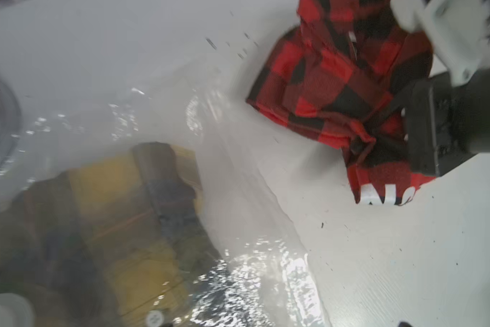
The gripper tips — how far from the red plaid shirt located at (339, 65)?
253 millimetres.
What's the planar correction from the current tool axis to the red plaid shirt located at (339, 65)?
81 millimetres right; 79 millimetres up.
